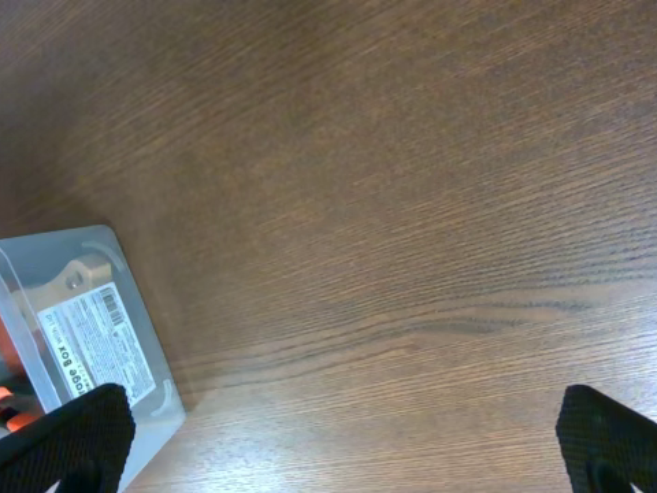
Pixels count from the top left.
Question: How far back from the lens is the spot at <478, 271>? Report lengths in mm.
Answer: about 246 mm

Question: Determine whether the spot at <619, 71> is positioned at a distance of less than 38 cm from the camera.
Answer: yep

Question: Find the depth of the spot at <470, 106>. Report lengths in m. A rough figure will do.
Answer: about 0.23 m

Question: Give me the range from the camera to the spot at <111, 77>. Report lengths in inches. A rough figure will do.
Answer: about 12 in

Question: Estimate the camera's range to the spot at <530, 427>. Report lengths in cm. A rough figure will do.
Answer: about 26 cm

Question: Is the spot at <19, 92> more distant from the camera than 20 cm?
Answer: yep

